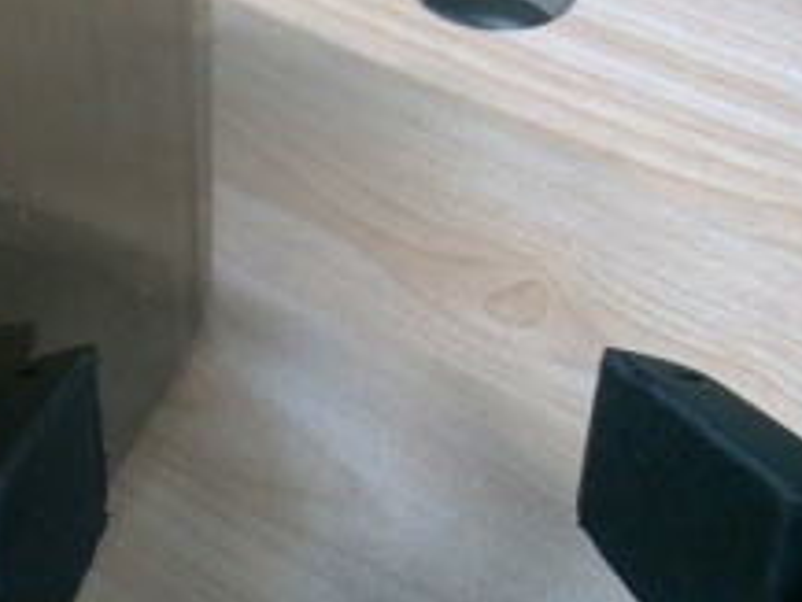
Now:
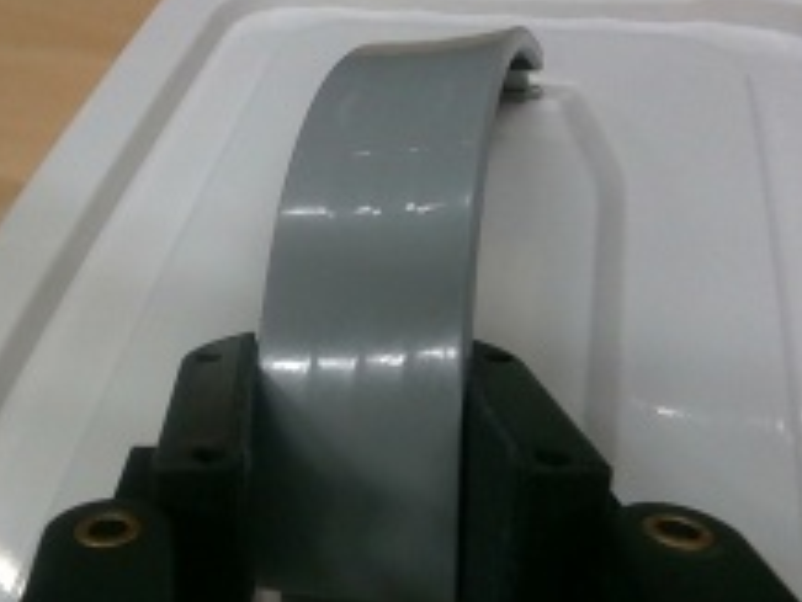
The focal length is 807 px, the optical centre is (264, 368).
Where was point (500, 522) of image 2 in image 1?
on the gripper
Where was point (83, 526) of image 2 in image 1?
on the gripper
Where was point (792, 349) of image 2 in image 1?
out of view
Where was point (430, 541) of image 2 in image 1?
moved
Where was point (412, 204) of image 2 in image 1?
out of view
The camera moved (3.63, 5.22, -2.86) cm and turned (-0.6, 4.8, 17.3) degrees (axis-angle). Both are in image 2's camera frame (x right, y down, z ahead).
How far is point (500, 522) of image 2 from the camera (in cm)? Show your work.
Same point in image 1: it moves with the camera, so can't triangulate
Depth ≈ 7.7 cm
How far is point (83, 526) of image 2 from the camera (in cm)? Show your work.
Same point in image 1: it moves with the camera, so can't triangulate
Depth ≈ 7.0 cm
